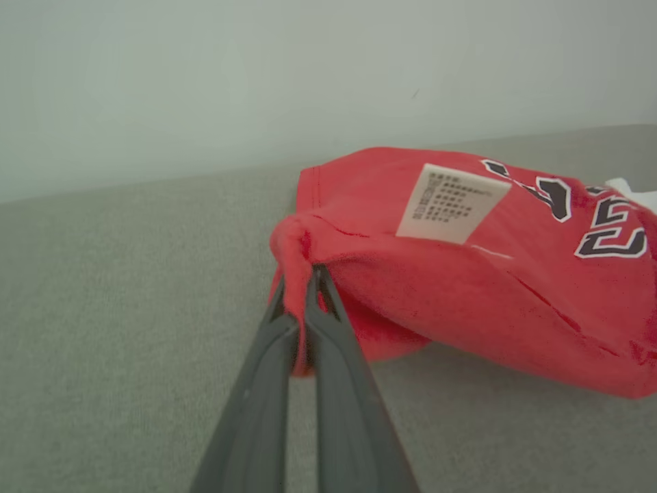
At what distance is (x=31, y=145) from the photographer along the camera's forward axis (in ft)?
1.193

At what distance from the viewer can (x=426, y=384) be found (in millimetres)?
188

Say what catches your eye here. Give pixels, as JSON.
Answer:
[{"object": "white rectangular printed label", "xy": [452, 203]}]

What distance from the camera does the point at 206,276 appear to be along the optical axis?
22.3 centimetres

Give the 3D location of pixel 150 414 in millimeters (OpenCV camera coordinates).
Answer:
(-90, 85, 162)

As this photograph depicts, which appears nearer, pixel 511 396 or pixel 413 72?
pixel 511 396

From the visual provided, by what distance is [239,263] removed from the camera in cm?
23.1

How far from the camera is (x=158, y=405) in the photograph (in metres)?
0.166

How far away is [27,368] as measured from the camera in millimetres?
171

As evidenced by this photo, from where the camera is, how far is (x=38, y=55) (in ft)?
1.005

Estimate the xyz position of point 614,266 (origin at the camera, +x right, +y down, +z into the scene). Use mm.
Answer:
(179, 13, 221)

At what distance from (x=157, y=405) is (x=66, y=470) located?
0.047 meters

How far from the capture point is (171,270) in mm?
224

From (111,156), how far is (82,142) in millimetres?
36

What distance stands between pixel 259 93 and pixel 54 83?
22.9cm

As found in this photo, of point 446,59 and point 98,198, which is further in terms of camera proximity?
point 446,59

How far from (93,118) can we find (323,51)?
29.0 centimetres

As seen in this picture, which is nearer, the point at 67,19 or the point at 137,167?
the point at 67,19
